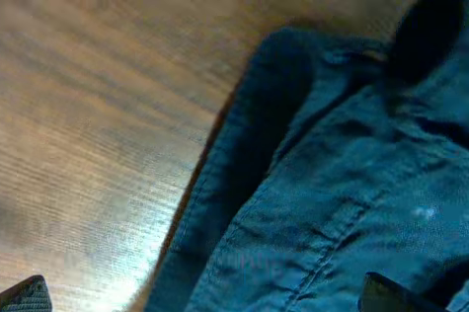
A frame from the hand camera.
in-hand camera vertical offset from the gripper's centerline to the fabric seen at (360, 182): up 0.5 inches
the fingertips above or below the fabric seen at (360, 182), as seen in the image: below
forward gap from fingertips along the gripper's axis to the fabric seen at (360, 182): 1.8 inches
